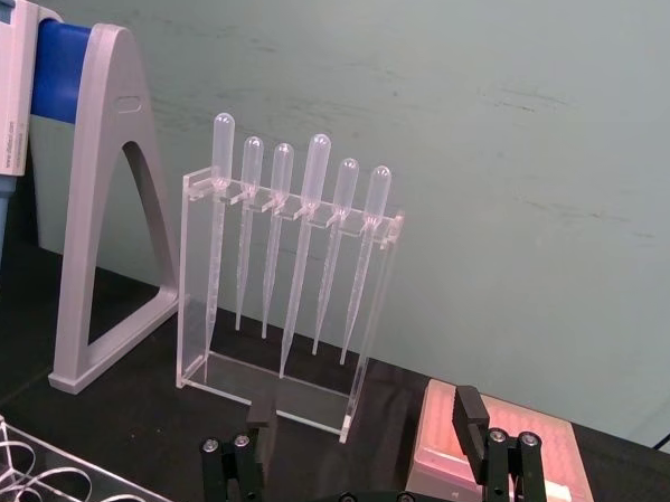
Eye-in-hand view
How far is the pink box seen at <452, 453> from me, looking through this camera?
Around 11.5 inches.

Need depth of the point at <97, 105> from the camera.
The point at <97, 105> sits about 12.2 inches away.

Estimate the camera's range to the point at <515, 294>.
Roughly 27.4 inches.

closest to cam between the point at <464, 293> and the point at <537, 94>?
The point at <537, 94> is in front.

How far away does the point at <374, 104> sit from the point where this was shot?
Close to 25.6 inches.

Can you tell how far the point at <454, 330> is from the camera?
Around 29.6 inches.

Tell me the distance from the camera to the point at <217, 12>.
26.7 inches, roughly.

